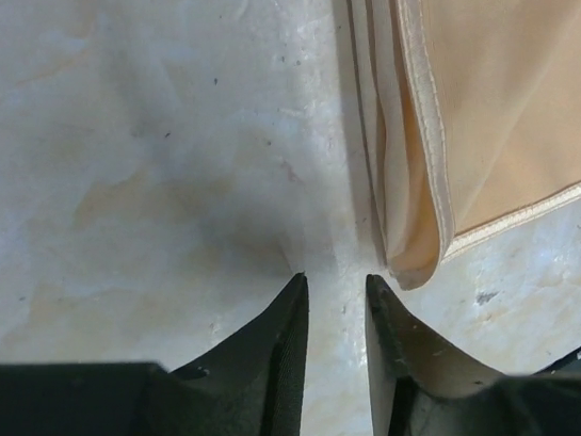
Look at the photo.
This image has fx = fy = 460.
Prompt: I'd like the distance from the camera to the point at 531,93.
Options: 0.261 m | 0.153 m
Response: 0.153 m

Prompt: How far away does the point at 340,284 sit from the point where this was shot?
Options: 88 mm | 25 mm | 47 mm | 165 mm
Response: 165 mm

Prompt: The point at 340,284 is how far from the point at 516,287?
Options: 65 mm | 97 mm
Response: 97 mm

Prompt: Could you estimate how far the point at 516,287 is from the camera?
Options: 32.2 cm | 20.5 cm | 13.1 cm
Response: 20.5 cm

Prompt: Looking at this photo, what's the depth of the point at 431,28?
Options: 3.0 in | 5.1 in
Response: 5.1 in

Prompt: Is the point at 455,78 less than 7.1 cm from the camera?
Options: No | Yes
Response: No

